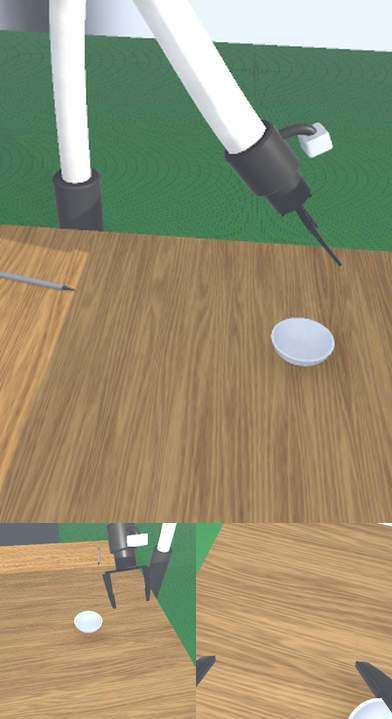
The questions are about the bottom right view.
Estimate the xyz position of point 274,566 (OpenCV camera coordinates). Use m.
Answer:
(-0.028, -0.077, 0.303)

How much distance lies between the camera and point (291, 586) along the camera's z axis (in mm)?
292

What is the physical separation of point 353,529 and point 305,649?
8.57 inches

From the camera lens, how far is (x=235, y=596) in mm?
277

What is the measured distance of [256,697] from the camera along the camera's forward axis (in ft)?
0.753

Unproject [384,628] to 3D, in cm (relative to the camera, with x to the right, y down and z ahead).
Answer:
(11.6, 0.9, 28.2)

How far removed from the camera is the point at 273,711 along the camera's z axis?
0.226 metres

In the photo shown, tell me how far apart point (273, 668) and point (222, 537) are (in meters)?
0.211

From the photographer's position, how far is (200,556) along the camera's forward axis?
1.434 meters

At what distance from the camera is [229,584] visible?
11.14 inches

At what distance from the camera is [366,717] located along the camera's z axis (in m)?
0.230

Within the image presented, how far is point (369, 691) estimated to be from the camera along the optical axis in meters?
0.247

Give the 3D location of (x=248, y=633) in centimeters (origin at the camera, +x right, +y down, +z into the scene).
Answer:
(-5.6, 1.5, 25.8)

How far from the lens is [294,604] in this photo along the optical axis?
0.282 meters
